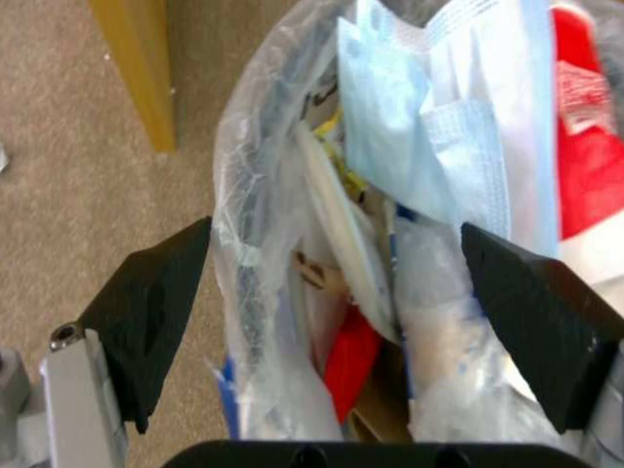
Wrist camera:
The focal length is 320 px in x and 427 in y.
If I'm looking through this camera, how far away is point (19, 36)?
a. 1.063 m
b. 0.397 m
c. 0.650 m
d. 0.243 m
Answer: b
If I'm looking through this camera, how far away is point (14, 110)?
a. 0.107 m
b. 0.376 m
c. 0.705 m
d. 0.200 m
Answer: b
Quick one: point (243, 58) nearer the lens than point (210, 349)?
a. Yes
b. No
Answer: b
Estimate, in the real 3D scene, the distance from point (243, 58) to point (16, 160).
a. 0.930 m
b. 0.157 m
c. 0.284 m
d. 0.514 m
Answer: c
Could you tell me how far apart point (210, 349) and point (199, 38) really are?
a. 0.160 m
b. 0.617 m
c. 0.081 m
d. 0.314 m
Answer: d
